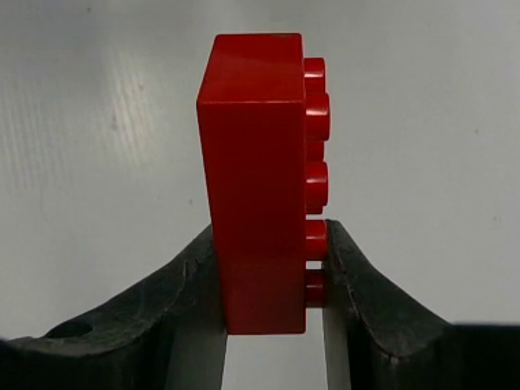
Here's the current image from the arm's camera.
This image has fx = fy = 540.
Query: Does the red lego stretch wider than 2 inches?
1: Yes
2: No
Result: 2: No
Query: Tell me how far into the scene the red lego sits, measured from the camera. Round it.
Result: 4 inches
Query: How much does the red lego measure along its longest side?
1: 4 inches
2: 2 inches
3: 3 inches
Result: 3: 3 inches
